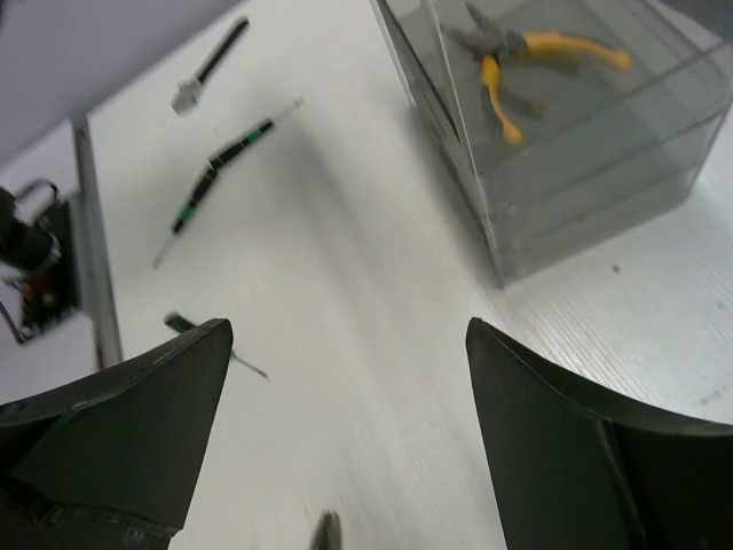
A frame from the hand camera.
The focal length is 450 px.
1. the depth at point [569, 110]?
304 millimetres
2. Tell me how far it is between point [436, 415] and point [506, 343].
268 millimetres
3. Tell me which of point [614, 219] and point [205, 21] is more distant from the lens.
point [205, 21]
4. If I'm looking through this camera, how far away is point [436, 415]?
369 millimetres
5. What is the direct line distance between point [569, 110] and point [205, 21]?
711 millimetres
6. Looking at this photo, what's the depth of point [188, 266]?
541 millimetres
